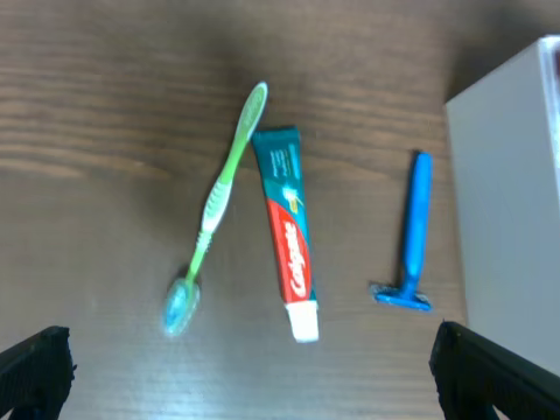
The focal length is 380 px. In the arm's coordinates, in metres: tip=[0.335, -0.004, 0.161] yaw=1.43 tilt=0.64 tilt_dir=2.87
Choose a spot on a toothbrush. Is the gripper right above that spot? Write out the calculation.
Toothbrush: pixel (183, 296)
Spot straight below the gripper: (217, 303)
Error right in the image ~ -0.022 m
Error up in the image ~ 0.005 m
Image right, in the arm's axes = (cos(yaw), sin(yaw)) = (cos(1.43), sin(1.43)) = (0.140, 0.990)
Image up, in the arm's axes = (-sin(yaw), cos(yaw)) = (-0.990, 0.140)
Move = error right * image right + error up * image up = -0.022 * (0.140, 0.990) + 0.005 * (-0.990, 0.140) = (-0.008, -0.021) m
New position = tip + move = (0.335, -0.004) + (-0.008, -0.021) = (0.327, -0.025) m
Length of the move = sqrt((-0.008)**2 + (-0.021)**2) = 0.022 m
Lined up (within 0.02 m)? 0.022 >= 0.02, so no
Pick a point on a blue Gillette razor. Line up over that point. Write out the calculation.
Blue Gillette razor: pixel (403, 296)
Spot straight below the gripper: (217, 303)
Error right in the image ~ 0.127 m
Error up in the image ~ 0.006 m
Image right, in the arm's axes = (cos(yaw), sin(yaw)) = (cos(1.43), sin(1.43)) = (0.140, 0.990)
Image up, in the arm's axes = (-sin(yaw), cos(yaw)) = (-0.990, 0.140)
Move = error right * image right + error up * image up = 0.127 * (0.140, 0.990) + 0.006 * (-0.990, 0.140) = (0.012, 0.127) m
New position = tip + move = (0.335, -0.004) + (0.012, 0.127) = (0.347, 0.123) m
Length of the move = sqrt(0.012**2 + 0.127**2) = 0.128 m
Lined up already (within 0.02 m)? 0.128 >= 0.02, so no
